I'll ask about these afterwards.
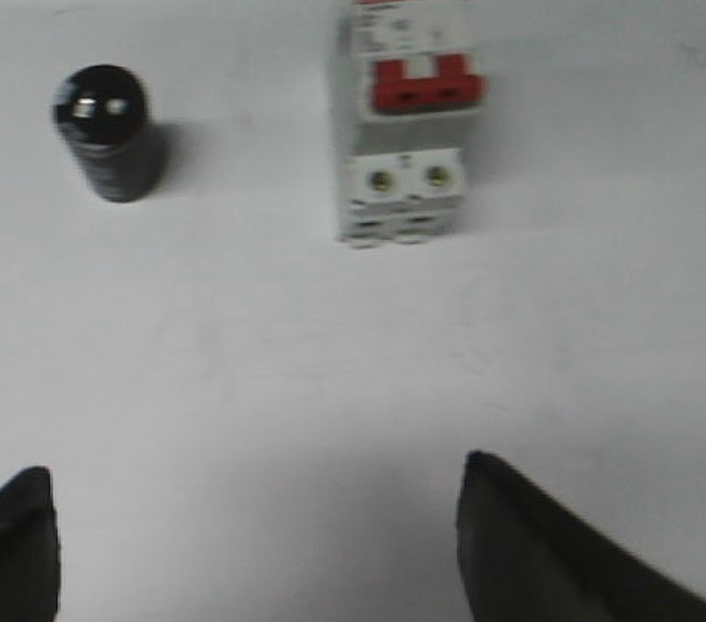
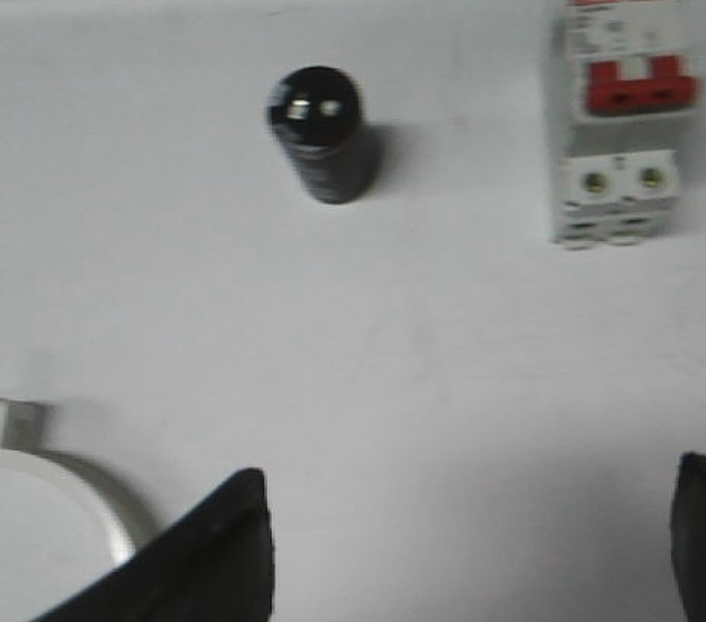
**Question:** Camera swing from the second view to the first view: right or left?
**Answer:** right

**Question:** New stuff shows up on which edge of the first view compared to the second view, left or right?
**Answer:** right

